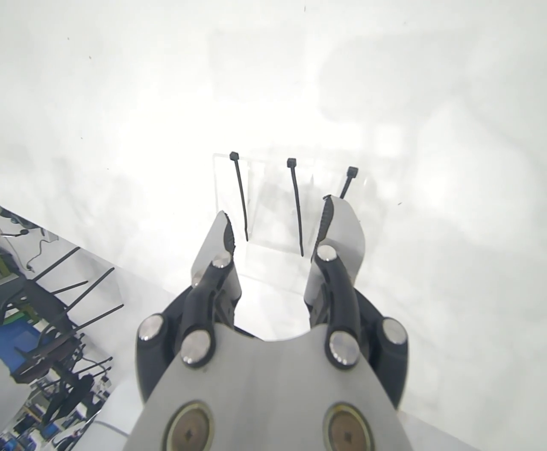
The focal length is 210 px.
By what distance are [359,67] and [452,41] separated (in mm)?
43

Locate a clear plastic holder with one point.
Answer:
[272, 240]

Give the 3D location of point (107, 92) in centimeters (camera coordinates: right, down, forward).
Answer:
(-16.3, -11.8, 18.2)

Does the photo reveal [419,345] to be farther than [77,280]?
No

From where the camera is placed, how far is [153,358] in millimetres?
58

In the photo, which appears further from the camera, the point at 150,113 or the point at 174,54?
the point at 150,113

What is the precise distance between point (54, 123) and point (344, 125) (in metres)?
0.333

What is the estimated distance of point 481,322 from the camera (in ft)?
0.474

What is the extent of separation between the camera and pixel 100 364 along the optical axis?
3119 millimetres

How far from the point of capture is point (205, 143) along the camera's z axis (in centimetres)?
16.7

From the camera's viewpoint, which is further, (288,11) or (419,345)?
(419,345)

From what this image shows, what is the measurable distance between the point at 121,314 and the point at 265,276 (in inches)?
109.51

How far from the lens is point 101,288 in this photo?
2010 millimetres

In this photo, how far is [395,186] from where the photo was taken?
0.131 m

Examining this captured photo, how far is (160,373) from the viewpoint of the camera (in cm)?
5.6

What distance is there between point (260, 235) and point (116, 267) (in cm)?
216.4

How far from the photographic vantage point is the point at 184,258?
237 millimetres

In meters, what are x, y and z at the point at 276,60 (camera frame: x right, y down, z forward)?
(0.000, -0.101, 0.125)
